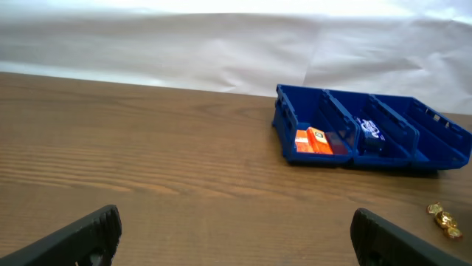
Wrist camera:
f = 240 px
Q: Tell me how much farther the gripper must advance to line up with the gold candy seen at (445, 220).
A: about 7.2 in
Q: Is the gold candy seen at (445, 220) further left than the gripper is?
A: no
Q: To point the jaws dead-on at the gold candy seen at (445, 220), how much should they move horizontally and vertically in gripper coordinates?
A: 11.0 in to the right; 6.9 in down
